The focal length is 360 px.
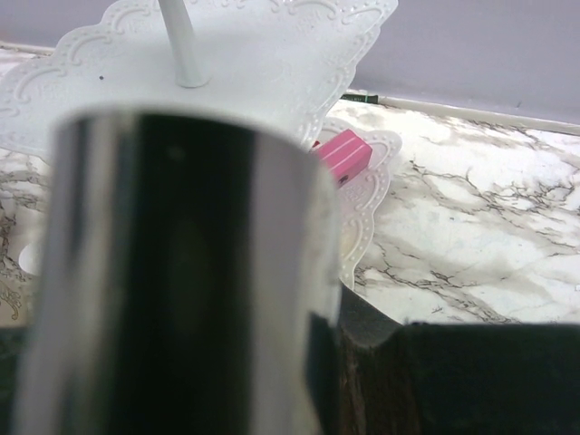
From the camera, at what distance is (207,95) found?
20.0 cm

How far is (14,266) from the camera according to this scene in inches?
11.50

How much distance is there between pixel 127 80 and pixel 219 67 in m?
0.06

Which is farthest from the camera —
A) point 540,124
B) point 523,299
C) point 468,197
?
point 540,124

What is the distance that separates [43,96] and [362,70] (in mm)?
323

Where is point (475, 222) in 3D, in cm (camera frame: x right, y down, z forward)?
(15.8, 0.2, 30.5)

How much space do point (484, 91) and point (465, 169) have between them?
113 millimetres

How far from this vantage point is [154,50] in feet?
0.74

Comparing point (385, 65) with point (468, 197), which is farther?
point (385, 65)

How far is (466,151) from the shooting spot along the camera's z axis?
35.4 cm

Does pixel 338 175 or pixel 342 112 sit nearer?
pixel 338 175

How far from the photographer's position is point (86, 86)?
0.20m

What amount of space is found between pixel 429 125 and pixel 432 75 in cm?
6.0

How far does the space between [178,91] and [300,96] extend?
71mm

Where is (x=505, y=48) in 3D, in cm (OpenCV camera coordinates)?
(21.1, -17.1, 34.9)

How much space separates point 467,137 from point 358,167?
13.5 centimetres

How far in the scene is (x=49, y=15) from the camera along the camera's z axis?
18.32 inches

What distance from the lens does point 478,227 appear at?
0.992 feet

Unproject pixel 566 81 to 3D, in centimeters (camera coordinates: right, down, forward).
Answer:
(27.8, -14.1, 35.7)

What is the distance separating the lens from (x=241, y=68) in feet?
0.69

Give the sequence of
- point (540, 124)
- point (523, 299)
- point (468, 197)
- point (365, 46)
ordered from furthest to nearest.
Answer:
point (540, 124) > point (468, 197) > point (523, 299) > point (365, 46)

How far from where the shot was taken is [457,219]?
308 mm
